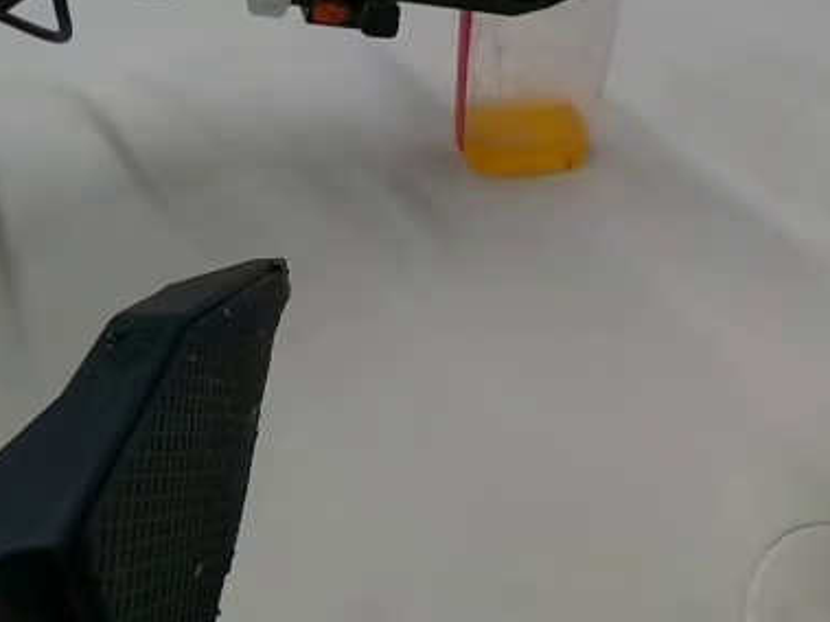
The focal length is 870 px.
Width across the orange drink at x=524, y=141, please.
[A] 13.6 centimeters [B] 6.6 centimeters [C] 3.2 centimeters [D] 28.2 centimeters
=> C
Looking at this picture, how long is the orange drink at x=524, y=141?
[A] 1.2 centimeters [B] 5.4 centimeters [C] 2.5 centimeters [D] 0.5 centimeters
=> B
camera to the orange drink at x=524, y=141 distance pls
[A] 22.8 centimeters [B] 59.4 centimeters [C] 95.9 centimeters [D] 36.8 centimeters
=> D
